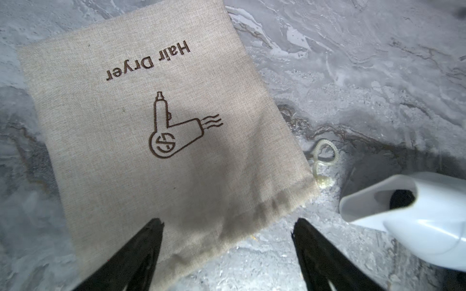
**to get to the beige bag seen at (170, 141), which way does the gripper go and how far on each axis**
2.3 inches to the left, 0.5 inches up, 3.1 inches forward

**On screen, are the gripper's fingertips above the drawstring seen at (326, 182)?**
no

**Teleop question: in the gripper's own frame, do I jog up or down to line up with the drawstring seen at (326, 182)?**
down

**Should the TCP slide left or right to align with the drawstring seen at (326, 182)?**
right

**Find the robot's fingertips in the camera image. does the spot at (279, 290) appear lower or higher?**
lower

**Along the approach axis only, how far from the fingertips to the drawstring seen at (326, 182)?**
2.6 inches

